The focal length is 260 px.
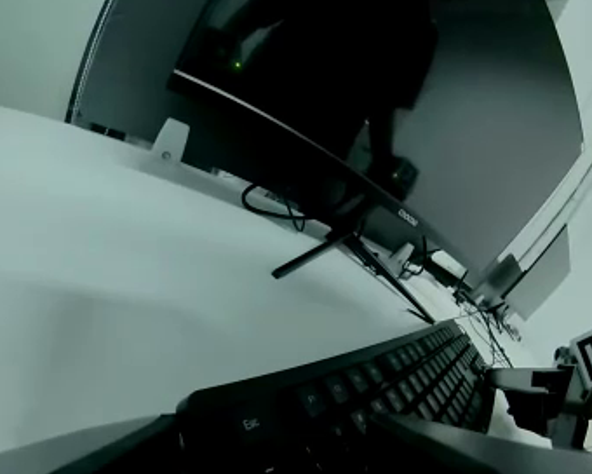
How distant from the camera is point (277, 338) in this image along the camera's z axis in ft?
0.59

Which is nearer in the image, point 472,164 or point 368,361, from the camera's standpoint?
point 368,361

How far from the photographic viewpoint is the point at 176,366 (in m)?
0.12

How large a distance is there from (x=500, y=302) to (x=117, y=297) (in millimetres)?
1451

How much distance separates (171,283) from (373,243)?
1.677 ft

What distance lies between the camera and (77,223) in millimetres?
158

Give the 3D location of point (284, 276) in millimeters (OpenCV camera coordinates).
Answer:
(-11, 39, 262)

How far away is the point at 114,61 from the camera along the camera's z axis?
26.3 centimetres

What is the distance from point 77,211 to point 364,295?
33.0 cm

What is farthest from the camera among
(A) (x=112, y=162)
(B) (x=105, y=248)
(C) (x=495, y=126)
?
(C) (x=495, y=126)

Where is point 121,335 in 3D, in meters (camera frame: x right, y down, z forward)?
(-0.091, 0.049, 0.113)

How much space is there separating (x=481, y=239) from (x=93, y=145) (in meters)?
0.61

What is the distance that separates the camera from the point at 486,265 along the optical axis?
0.49 meters

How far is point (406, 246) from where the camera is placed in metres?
0.62

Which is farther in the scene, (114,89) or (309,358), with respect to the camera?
(114,89)

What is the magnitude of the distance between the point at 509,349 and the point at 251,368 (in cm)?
109.8

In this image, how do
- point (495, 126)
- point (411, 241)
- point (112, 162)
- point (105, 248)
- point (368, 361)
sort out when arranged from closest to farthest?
point (368, 361) < point (105, 248) < point (112, 162) < point (495, 126) < point (411, 241)

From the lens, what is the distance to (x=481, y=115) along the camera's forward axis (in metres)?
0.29

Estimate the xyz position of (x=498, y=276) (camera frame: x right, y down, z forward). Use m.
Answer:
(0.830, 0.130, 0.937)

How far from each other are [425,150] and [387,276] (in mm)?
211

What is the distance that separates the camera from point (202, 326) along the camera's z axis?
0.15 meters

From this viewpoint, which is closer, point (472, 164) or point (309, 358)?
point (309, 358)

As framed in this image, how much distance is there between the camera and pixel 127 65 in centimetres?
27.1
